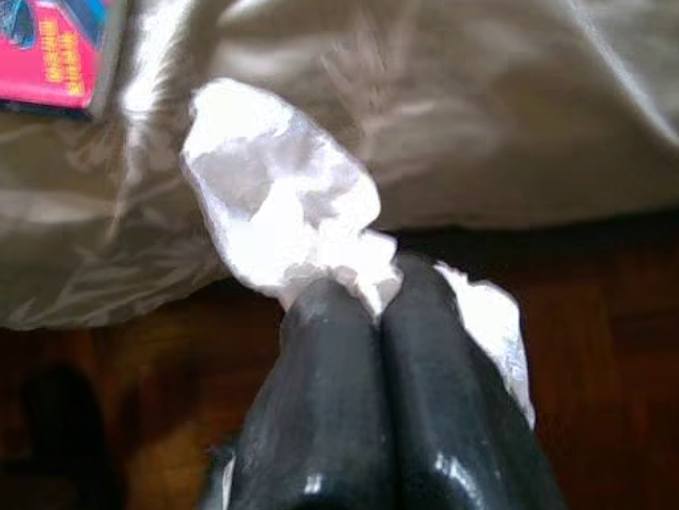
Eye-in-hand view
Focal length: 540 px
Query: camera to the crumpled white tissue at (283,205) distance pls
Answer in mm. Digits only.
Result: 107
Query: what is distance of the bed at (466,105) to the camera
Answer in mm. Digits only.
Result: 248
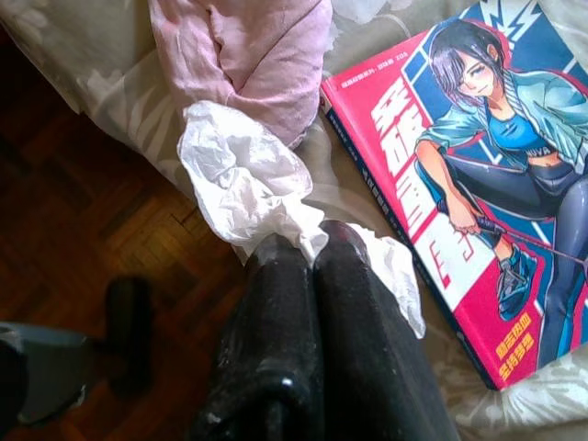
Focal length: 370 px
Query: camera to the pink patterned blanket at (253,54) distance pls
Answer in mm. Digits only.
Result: 189
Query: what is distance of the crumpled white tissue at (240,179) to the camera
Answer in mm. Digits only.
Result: 101
